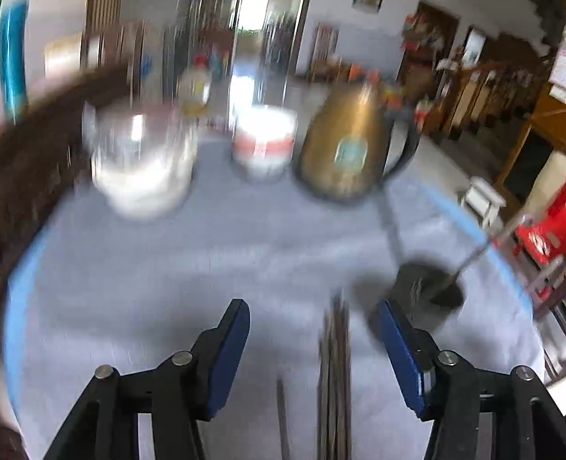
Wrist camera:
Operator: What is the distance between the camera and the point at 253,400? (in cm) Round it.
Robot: 24 cm
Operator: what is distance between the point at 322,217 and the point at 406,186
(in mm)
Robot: 258 mm
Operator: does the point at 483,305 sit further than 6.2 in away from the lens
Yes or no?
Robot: yes
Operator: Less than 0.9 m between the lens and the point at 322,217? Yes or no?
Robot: yes
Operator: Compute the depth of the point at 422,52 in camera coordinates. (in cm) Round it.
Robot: 370 cm
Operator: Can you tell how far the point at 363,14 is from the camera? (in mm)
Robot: 3283 mm
